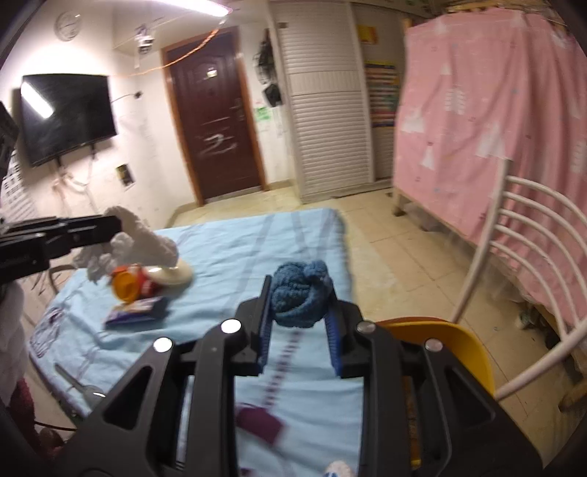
Distance of the spot at (160, 182) from the lens in metres?
2.15
farther from camera: the spot at (123, 104) than the spot at (269, 112)? Answer yes or no.
no
Distance of the spot at (252, 207) from the lens in metres?
2.31
How far do you reckon the spot at (160, 182) is from the spot at (123, 104) in metres?
1.01
Where along the depth axis is the spot at (480, 145), counting from the camera in metres?
0.81
Distance of the spot at (409, 252) from the lens in metres?
1.34
